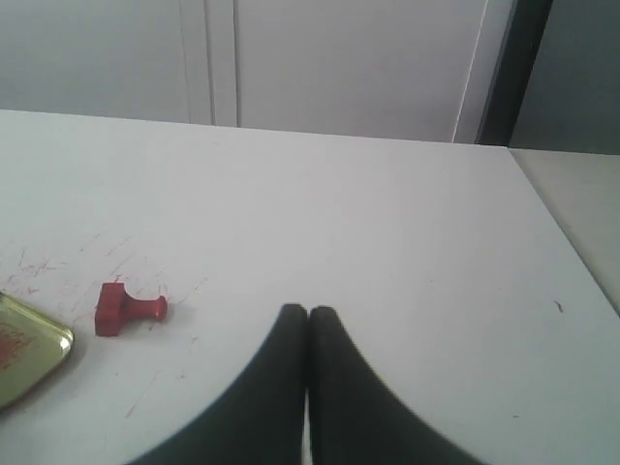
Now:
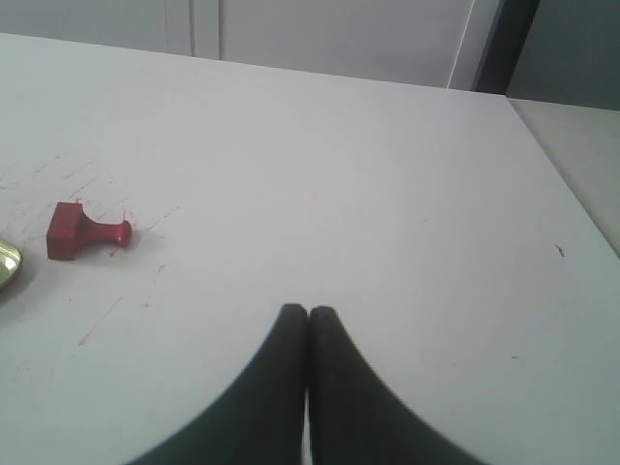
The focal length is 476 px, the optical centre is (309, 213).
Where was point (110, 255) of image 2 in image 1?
[149, 329]
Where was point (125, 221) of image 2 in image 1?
[161, 296]
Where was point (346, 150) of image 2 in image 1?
[357, 213]
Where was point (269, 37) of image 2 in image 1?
[283, 98]
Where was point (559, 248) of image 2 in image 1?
[558, 304]
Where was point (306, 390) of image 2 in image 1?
on the gripper
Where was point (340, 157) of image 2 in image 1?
[351, 220]
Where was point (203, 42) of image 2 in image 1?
[222, 109]
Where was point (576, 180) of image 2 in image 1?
[577, 232]
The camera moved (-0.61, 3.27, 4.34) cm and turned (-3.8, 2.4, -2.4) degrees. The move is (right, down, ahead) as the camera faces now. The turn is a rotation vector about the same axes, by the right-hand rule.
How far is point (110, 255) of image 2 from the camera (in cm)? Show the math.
In image 1: (149, 329)
Lens distortion: small
Without the rotation = (149, 329) rotated by (3.8, -2.4, 2.4) degrees = (125, 290)
Shift in y = 290 − 255 = 35 px
Pixels from centre = 290 − 213 = 77 px
Depth = (focal length × move down − pixels from centre × move ahead) ÷ shift = (476 × 3.27 − 77 × 4.34) ÷ 35 = (1556.52 − 334.18) ÷ 35 = 1222.34 ÷ 35 = 34.9 cm
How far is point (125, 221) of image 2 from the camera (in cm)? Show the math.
In image 1: (161, 296)
Lens distortion: small
Without the rotation = (161, 296) rotated by (3.8, -2.4, 2.4) degrees = (138, 258)
Shift in y = 258 − 221 = 37 px
Pixels from centre = 258 − 213 = 45 px
Depth = (focal length × move down − pixels from centre × move ahead) ÷ shift = (476 × 3.27 − 45 × 4.34) ÷ 37 = (1556.52 − 195.3) ÷ 37 = 1361.22 ÷ 37 = 36.8 cm
